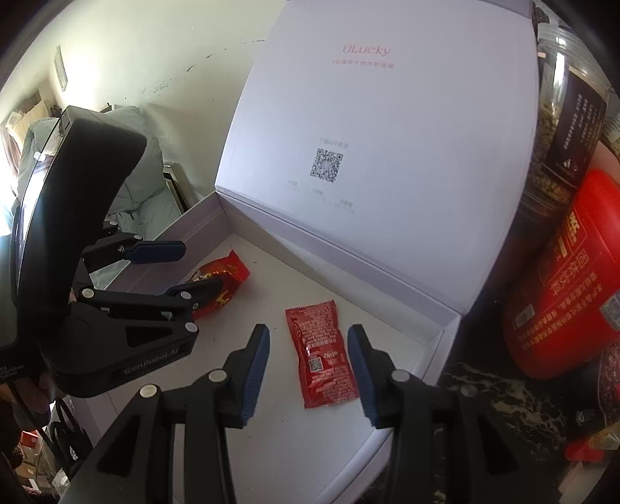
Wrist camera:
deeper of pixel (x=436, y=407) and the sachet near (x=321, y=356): the sachet near (x=321, y=356)
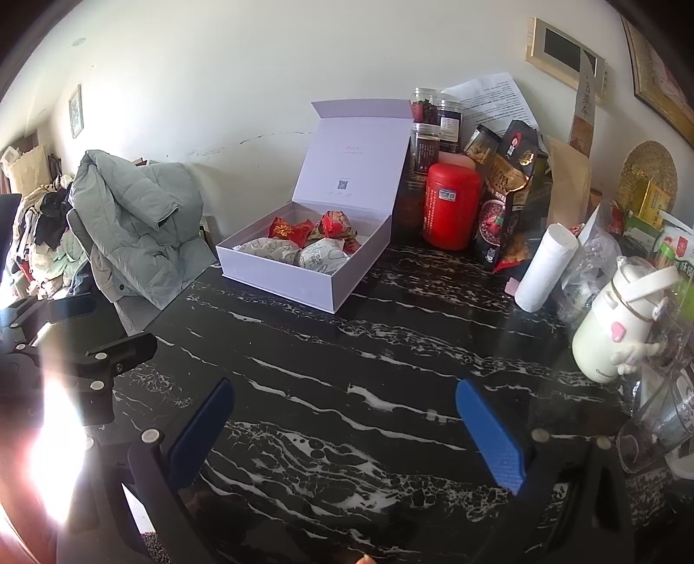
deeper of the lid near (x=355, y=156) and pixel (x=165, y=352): the lid near (x=355, y=156)
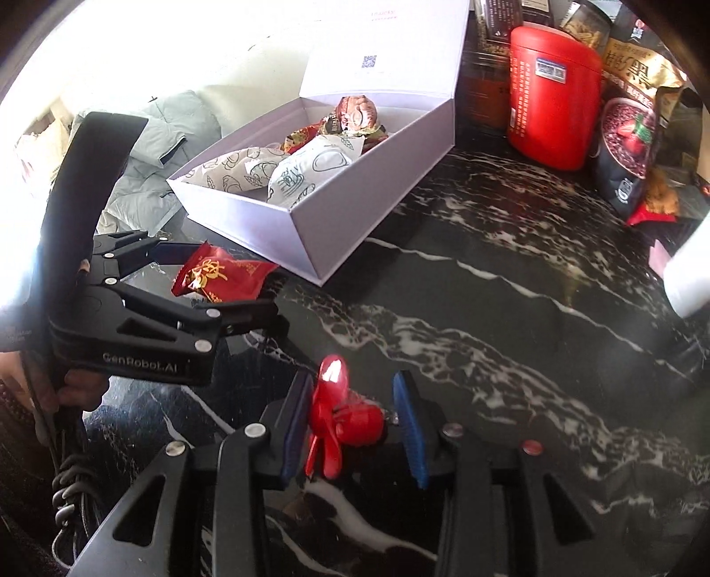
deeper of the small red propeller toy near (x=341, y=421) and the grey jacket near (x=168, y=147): the grey jacket
